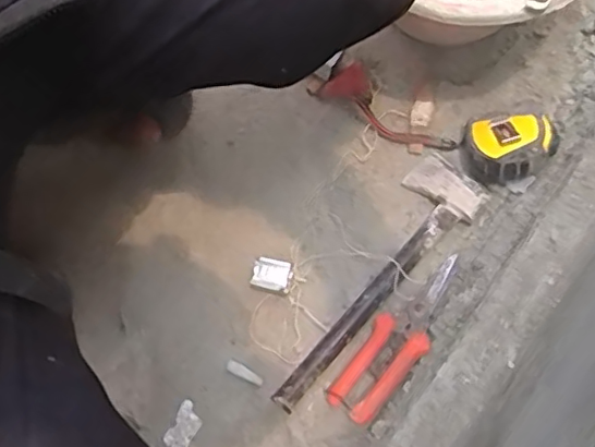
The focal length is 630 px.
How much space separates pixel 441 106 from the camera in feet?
2.117

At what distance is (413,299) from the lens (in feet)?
1.892

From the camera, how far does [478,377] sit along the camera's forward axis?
52.7 centimetres

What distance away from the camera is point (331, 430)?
0.562 metres

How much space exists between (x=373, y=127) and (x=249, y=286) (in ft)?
0.656

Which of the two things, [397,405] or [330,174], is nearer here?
[397,405]

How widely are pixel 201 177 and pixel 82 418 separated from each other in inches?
11.38

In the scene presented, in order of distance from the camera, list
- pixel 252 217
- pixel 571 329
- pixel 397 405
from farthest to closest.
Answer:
pixel 252 217, pixel 397 405, pixel 571 329

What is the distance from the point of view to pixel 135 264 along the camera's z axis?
23.99 inches

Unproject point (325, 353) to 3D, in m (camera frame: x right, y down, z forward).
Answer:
(0.024, 0.115, 0.557)

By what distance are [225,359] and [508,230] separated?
0.957 ft

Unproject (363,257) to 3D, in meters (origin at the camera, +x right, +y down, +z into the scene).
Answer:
(0.062, 0.032, 0.598)

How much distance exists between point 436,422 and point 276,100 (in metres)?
0.343

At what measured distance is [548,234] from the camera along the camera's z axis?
0.551 metres

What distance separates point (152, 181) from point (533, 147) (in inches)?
14.20

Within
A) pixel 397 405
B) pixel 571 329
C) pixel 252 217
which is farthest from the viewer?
pixel 252 217

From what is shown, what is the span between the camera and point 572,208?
552mm

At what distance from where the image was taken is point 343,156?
2.070 feet

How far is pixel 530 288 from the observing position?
0.540 m

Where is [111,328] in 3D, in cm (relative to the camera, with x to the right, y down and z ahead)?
(-17.5, 9.9, 59.4)

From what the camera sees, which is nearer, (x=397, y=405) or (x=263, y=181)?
(x=397, y=405)

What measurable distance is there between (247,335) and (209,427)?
8.9 centimetres
